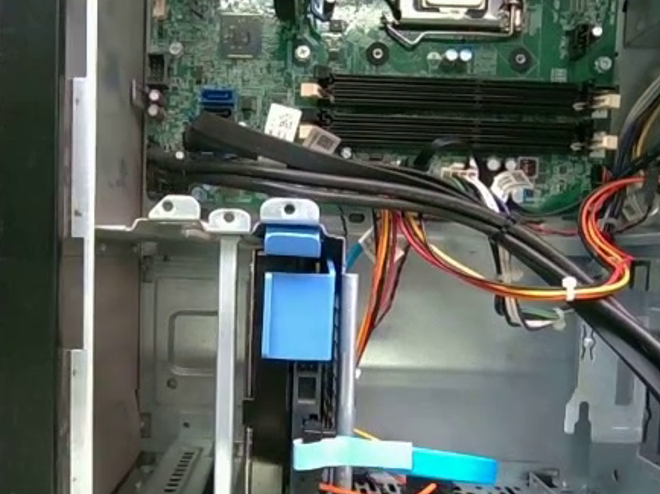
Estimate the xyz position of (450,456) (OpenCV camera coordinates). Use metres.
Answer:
(0.036, 0.063, 0.177)

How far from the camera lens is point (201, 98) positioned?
31.4 centimetres

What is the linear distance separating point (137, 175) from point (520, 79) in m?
0.204

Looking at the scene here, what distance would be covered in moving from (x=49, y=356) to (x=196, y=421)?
18.1 cm

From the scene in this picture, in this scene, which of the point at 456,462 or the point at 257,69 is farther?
the point at 257,69

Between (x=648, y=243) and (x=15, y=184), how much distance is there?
266 millimetres

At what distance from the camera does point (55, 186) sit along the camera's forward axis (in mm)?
158

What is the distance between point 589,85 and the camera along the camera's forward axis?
1.045 ft

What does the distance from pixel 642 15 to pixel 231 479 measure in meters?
0.309

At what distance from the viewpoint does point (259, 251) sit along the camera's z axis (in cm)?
18.4

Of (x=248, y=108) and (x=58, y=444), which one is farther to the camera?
(x=248, y=108)

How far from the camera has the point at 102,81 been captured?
0.243 meters

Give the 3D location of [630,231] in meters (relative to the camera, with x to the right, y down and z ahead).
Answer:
(0.154, -0.007, 0.321)

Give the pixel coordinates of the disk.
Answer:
(298, 382)

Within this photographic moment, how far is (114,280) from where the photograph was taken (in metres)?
0.271

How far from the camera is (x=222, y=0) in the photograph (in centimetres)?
31.9

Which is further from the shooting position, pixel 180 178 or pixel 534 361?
pixel 534 361

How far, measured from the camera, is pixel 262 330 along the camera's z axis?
180 mm
